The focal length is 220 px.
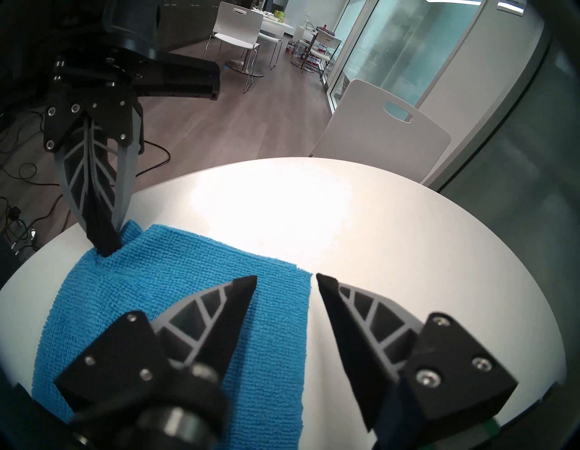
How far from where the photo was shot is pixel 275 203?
20.6 cm

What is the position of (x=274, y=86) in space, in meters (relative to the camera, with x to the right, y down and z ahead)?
(-0.182, -1.828, 2.909)

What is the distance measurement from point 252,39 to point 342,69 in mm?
1940

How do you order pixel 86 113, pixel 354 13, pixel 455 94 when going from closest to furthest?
pixel 86 113, pixel 455 94, pixel 354 13

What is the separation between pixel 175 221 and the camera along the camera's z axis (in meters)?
0.154

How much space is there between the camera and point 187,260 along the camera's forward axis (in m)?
0.137

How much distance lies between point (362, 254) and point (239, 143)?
165.3 cm

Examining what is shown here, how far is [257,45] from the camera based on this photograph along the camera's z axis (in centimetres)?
217.6

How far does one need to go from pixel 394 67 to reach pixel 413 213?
217.8cm

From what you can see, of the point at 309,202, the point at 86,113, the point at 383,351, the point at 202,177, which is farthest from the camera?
the point at 309,202

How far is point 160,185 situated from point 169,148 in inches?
55.40

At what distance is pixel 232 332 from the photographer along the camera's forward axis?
8.6 centimetres

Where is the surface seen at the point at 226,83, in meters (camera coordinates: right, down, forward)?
(-0.699, -1.559, 2.387)

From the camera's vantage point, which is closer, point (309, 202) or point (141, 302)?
point (141, 302)

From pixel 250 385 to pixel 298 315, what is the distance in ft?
0.167

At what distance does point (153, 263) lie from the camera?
12.7 centimetres

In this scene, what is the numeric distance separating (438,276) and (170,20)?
3.330 meters

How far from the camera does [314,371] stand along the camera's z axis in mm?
122

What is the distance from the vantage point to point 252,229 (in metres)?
0.176

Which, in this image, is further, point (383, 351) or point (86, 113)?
point (86, 113)

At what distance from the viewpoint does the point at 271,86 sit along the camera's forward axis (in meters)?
2.867

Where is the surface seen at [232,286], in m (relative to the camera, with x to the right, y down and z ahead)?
(-0.027, 0.033, 0.106)

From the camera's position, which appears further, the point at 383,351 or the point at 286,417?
the point at 286,417
